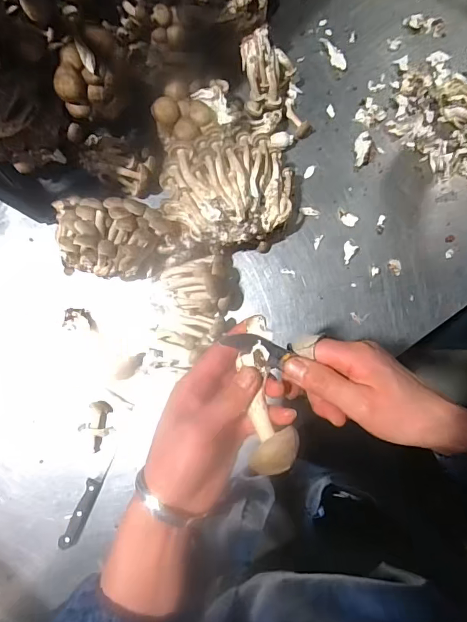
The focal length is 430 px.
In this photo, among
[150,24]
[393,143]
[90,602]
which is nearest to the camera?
[90,602]

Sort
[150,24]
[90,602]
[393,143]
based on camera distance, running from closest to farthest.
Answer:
1. [90,602]
2. [150,24]
3. [393,143]

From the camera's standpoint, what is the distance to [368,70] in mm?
659

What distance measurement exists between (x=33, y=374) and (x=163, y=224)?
0.942ft

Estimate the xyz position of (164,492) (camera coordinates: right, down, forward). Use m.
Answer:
(-0.046, 0.123, 0.291)

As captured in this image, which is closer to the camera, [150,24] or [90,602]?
[90,602]

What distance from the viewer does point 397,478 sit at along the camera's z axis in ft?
1.505

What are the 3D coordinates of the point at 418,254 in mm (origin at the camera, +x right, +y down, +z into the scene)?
(269, -82, 625)

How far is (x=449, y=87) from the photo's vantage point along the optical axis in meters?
0.614

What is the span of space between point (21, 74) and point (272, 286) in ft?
1.368

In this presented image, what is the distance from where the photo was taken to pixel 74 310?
0.594 m

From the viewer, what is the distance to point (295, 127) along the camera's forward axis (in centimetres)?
63.0

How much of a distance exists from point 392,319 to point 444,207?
186 millimetres

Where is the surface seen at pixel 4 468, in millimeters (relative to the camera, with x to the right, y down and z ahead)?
(-323, 223, 606)

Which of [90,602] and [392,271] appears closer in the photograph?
[90,602]

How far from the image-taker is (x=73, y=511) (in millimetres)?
591

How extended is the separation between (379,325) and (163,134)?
1.334ft

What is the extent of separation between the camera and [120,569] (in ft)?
0.970

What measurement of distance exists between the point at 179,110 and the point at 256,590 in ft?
1.709

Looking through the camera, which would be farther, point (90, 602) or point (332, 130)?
point (332, 130)

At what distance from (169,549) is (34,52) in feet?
1.867

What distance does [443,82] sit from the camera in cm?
64.0

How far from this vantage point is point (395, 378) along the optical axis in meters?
0.301
